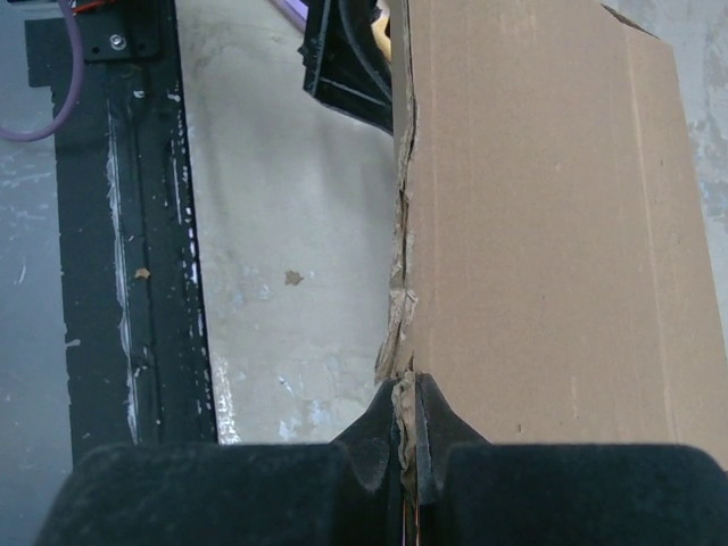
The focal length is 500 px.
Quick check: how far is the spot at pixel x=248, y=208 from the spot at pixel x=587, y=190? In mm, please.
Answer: about 331 millimetres
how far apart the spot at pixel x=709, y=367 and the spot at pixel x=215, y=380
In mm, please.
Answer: about 371 millimetres
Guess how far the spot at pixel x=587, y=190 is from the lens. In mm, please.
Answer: about 205 millimetres
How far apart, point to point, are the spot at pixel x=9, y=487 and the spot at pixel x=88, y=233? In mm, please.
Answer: about 214 millimetres
